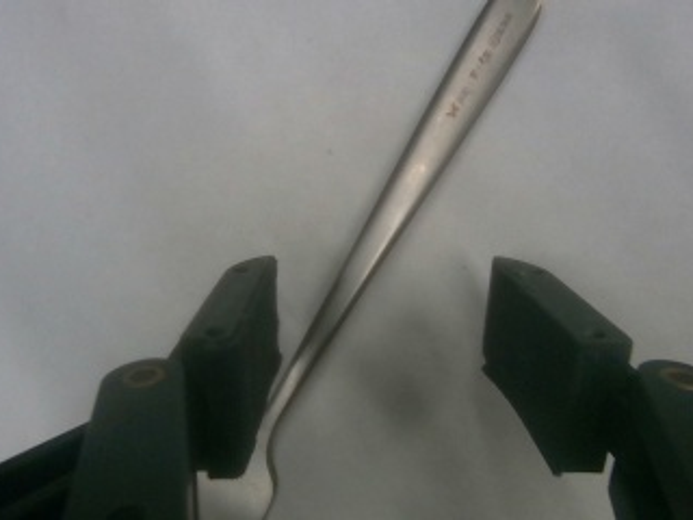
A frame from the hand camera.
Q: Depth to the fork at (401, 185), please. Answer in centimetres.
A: 11.7
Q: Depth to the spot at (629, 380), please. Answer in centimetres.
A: 6.7
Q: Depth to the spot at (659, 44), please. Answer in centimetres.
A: 11.5
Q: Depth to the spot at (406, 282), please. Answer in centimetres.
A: 11.8
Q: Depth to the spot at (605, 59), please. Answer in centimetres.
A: 11.6
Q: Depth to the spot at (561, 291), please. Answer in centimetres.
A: 8.1
